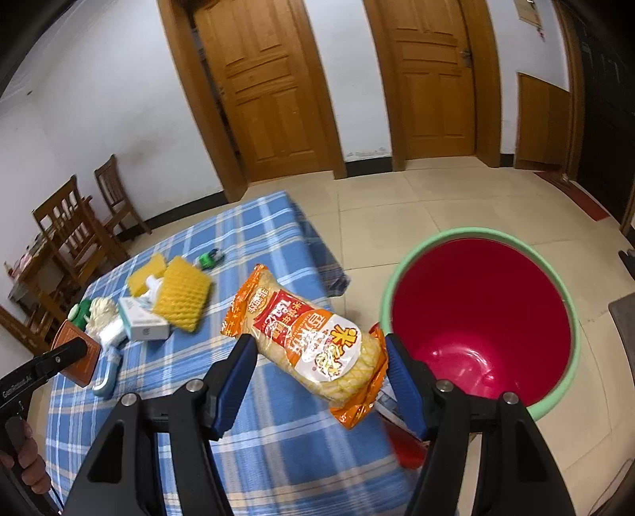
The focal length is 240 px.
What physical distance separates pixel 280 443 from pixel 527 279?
0.338m

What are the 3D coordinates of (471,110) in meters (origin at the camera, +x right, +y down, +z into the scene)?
(1.277, -1.379, 1.385)

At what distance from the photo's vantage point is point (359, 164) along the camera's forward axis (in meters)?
1.616

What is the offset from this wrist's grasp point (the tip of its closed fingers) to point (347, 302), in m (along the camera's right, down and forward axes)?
(0.108, 0.065, 0.785)

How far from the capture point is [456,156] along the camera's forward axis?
5.551 ft

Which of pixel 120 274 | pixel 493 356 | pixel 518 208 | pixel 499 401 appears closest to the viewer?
pixel 499 401

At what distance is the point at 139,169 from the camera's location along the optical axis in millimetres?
1546

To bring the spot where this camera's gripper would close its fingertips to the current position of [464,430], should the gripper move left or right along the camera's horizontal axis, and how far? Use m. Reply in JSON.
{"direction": "right", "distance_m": 0.041}

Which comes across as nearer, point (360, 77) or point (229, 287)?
point (229, 287)

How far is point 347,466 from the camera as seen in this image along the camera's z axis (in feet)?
0.400

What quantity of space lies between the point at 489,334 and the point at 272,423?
0.386 m

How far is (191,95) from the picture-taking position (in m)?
1.187

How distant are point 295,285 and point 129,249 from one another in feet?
8.214

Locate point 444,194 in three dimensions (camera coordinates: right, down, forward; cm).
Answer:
(77.7, -50.2, 130.6)

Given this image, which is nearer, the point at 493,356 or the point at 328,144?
the point at 493,356

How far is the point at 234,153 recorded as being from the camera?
1884mm

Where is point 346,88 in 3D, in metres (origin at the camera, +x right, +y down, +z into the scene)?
(0.180, -1.202, 1.217)

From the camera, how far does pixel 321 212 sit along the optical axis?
4.645 feet

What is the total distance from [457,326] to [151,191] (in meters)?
2.361

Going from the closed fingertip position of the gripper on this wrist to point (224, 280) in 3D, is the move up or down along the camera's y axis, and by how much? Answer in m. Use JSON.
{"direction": "up", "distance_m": 0.031}

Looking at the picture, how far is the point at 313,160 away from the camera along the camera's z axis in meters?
1.816

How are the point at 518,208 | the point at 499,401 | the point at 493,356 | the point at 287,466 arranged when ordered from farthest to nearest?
the point at 518,208, the point at 493,356, the point at 287,466, the point at 499,401

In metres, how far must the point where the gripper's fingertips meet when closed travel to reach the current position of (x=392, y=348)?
0.042

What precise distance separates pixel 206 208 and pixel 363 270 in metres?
1.548

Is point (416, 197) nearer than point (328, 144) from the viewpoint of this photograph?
Yes

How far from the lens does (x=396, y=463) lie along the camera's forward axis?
117 millimetres

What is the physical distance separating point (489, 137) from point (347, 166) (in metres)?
1.246
